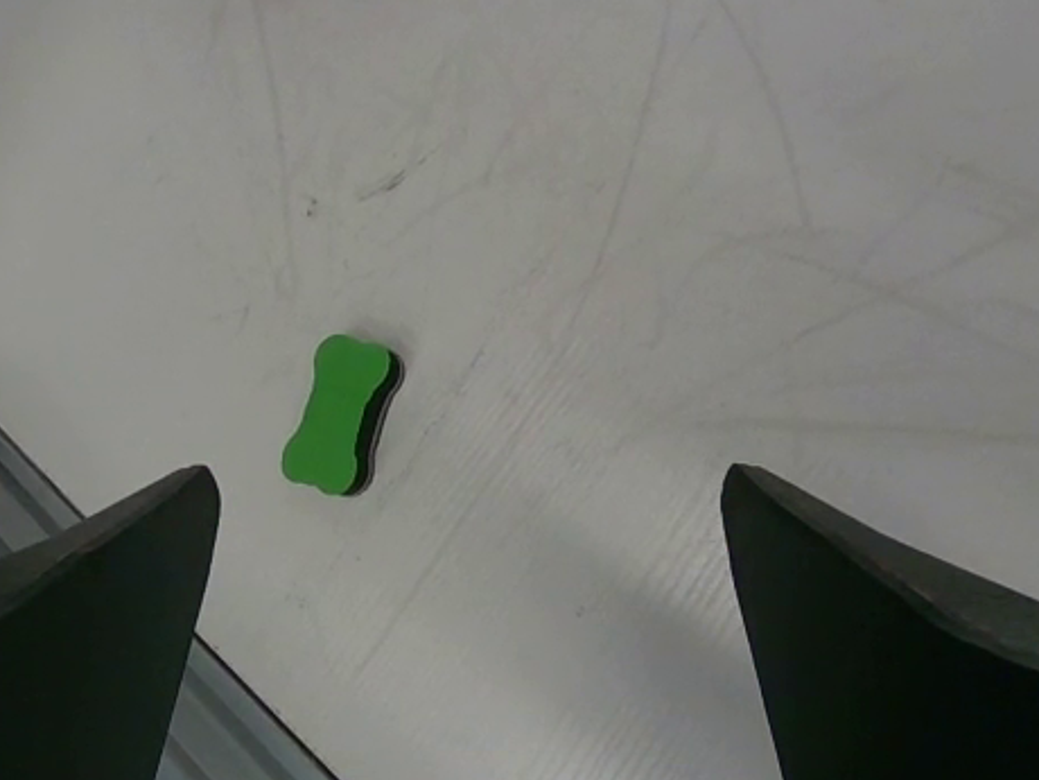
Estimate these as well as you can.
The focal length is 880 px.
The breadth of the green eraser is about 35mm.
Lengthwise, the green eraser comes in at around 70mm.
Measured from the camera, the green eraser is 401mm away.
